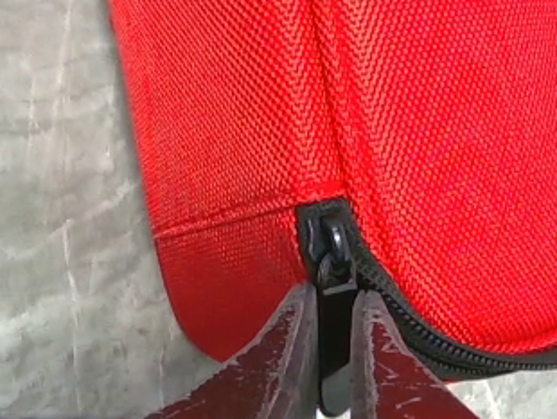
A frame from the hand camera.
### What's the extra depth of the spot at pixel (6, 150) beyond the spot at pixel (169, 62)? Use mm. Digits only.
29

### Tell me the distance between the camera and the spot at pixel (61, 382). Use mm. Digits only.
197

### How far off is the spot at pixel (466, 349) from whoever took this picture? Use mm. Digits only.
148

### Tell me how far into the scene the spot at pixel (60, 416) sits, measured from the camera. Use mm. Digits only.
195

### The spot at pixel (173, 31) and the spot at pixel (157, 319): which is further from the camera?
spot at pixel (157, 319)

